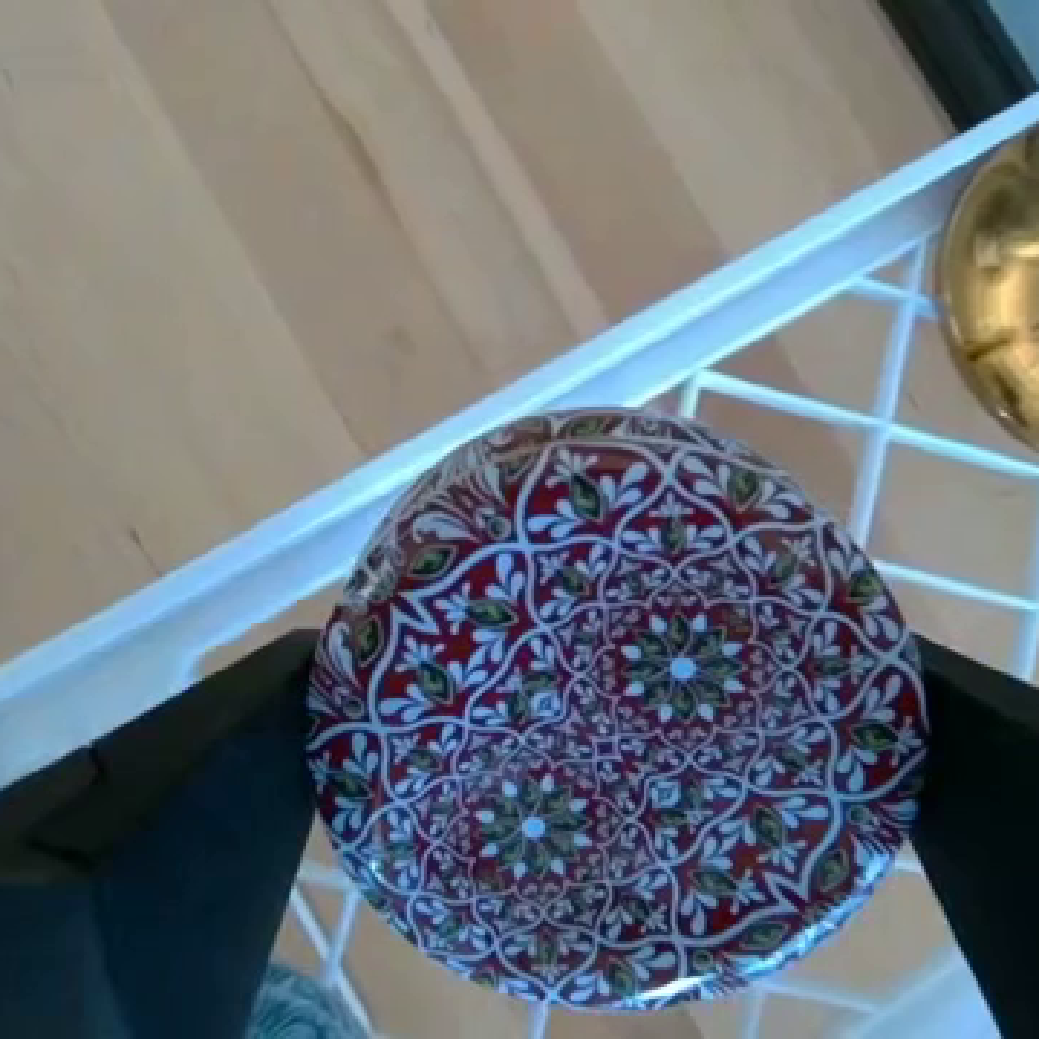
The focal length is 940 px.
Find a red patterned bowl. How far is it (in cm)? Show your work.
Position in the image: (621, 702)
Endpoints: (399, 509), (823, 933)
Span in the image = sqrt((823 - 399)**2 + (933 - 509)**2) = 600 px
True span ~ 5.9 cm
Depth = focal length * true span / span in the image = 940 * 5.9 / 600 = 9.2 cm
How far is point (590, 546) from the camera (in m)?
0.09
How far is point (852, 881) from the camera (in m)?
0.09
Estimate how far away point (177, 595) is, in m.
0.14
